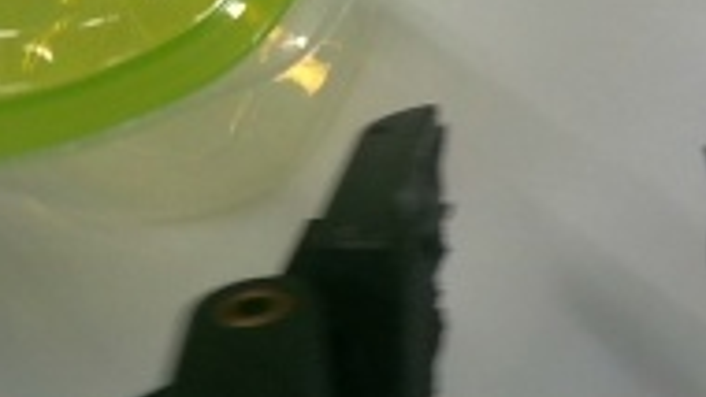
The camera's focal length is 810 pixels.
- In three-dimensional space, how far apart are the spot at (117,205) and the spot at (135,313)? Report lengths in metres.
- 0.022 m
- Now find how far the spot at (366,42) is from the spot at (581,27). Report lengths in metres.
- 0.045 m
- Camera-wise, the spot at (287,90) or the spot at (269,339), which is closer?
- The spot at (269,339)
- What depth does the camera see the spot at (366,42) at? Report lengths in metres.
- 0.168 m
- Tell me the distance from the viewpoint to the spot at (117,205). Report lengths in metres.
- 0.166 m
- Roughly how far is the spot at (269,339) from the spot at (287,90) in the actual scene? Report lengths in metres.
- 0.104 m
